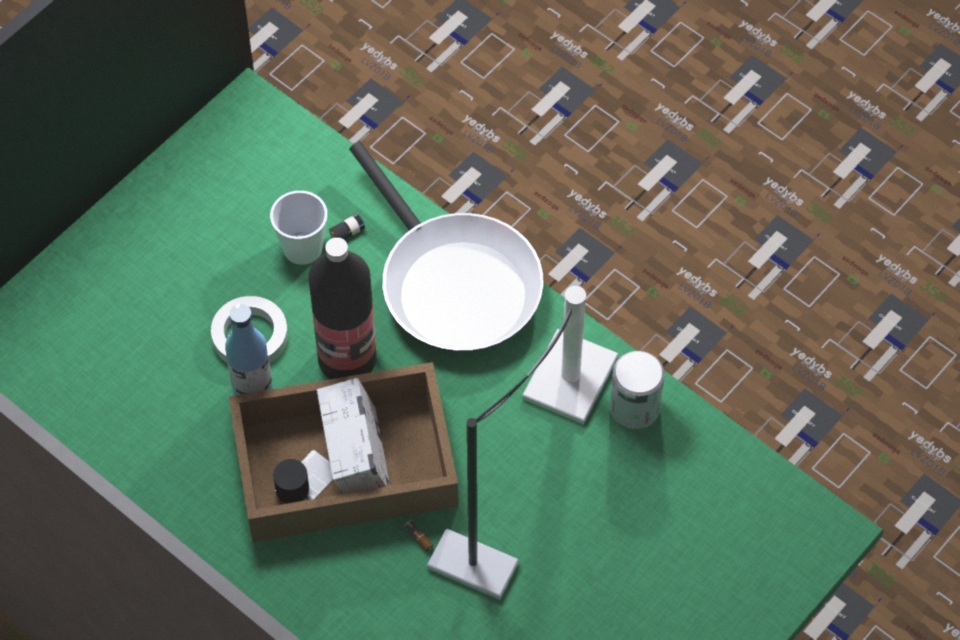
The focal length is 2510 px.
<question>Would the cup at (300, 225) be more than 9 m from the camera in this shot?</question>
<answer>No</answer>
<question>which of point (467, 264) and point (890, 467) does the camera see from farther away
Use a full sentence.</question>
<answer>Comparing how far point (467, 264) and point (890, 467) are from the camera, the farther is point (890, 467).</answer>
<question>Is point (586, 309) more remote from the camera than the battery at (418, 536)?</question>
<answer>Yes</answer>
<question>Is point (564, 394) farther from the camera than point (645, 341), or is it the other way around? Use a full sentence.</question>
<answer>Depth comparison of point (564, 394) and point (645, 341): the farther is point (645, 341).</answer>
